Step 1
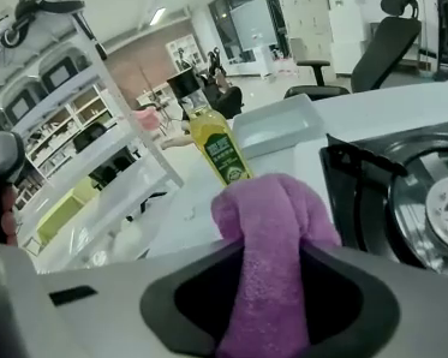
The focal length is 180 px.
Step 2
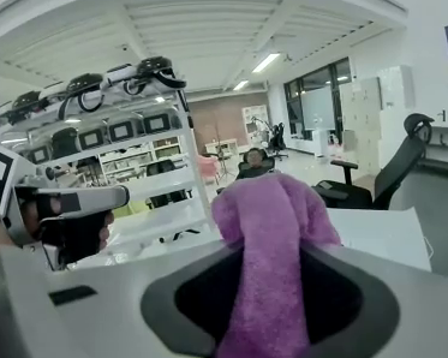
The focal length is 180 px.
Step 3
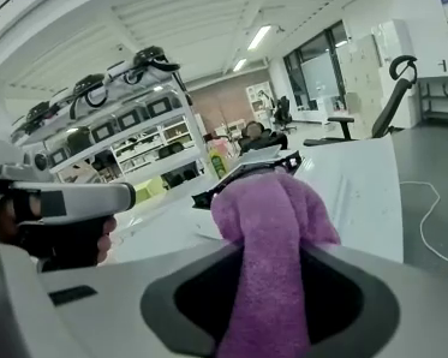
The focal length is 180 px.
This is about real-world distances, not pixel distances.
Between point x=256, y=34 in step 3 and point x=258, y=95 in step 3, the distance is 255.7 cm.
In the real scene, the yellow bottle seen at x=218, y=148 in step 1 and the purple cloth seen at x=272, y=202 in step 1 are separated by 14.9 cm, point to point.
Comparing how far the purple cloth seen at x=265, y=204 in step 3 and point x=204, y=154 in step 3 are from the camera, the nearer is the purple cloth seen at x=265, y=204 in step 3.
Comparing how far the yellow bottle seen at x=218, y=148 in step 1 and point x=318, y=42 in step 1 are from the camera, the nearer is the yellow bottle seen at x=218, y=148 in step 1.
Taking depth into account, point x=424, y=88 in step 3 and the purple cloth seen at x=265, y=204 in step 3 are 332.5 cm apart.
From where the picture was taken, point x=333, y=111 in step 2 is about 381.9 cm away.
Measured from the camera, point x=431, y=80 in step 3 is 121.2 cm away.
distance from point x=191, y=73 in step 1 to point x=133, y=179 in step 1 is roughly 144.4 cm
